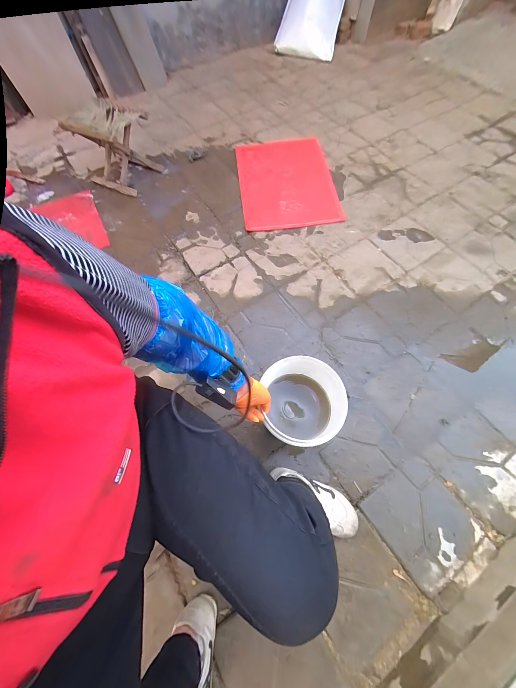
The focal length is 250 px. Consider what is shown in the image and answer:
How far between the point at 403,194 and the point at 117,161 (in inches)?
53.79

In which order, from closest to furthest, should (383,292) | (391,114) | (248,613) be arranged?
(248,613), (383,292), (391,114)

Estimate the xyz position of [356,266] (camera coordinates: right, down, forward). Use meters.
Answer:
(0.390, -0.309, 1.001)

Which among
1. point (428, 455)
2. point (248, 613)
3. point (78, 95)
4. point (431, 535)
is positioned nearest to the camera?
point (248, 613)

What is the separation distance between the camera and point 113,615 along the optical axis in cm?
34.2

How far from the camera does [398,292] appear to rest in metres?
0.948

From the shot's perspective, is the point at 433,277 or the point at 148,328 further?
the point at 433,277

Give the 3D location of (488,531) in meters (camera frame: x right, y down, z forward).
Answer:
(0.579, 0.470, 0.633)

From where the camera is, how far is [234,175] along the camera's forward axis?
119.2cm

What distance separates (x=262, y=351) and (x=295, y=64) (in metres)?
1.728

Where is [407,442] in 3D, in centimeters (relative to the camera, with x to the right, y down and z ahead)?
(43.5, 28.8, 73.6)

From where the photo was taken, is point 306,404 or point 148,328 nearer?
point 148,328

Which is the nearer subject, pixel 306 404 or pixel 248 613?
pixel 248 613

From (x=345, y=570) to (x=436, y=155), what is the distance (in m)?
1.724

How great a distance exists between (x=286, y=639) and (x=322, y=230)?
115.4cm

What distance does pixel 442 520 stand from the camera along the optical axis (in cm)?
64.8

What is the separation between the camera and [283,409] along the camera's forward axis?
68.6cm

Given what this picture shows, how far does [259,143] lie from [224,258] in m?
0.700

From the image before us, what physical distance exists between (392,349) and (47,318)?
0.909 m

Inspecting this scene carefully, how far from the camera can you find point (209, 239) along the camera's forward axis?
42.38 inches

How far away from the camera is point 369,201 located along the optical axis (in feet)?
3.755

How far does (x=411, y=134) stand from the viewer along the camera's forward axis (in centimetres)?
136.4

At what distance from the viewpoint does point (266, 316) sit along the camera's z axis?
3.019 feet
